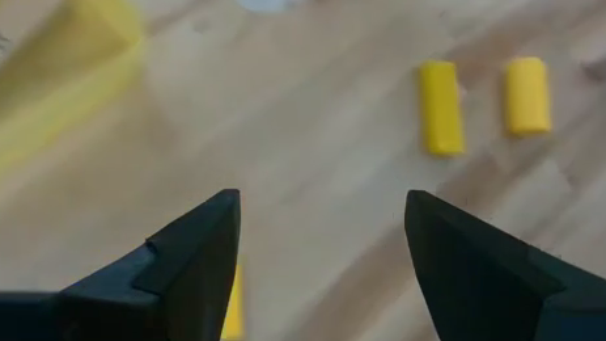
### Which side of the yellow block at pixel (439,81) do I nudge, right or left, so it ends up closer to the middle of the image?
Right

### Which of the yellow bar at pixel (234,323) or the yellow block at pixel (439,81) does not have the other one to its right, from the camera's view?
The yellow block

